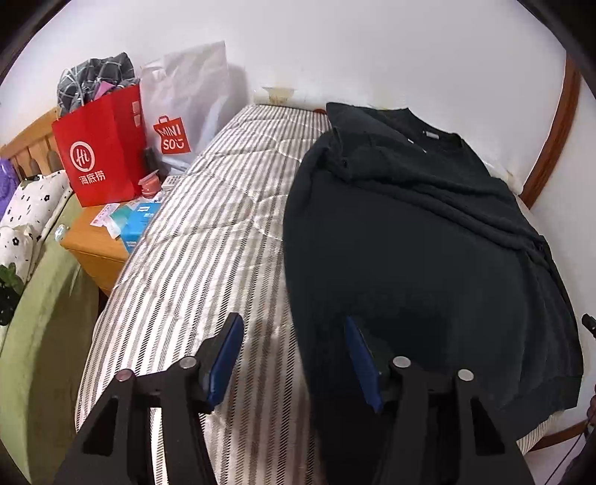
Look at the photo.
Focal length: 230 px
What distance separates the point at (441, 396) from the point at (397, 135), in millimeters? Roughly is fine.
=> About 394 millimetres.
Is the point at (257, 277) farther from the camera than the point at (397, 135)?
=> No.
i need the depth for the point at (205, 284)
Answer in millimeters. Roughly is fine.
=> About 154 millimetres.
How far back from the point at (167, 239) is the point at (387, 114) along the optical axis, in millimeters? Roughly is fine.
=> About 221 millimetres.
Is the camera more than 50 millimetres away from the point at (286, 382)?
=> Yes.
Distance of the point at (441, 396) from camera < 28 millimetres?
=> No.
how far apart the point at (167, 239) and the point at (257, 277)
Answer in millimeters. Roughly is fine.
=> About 87 millimetres.
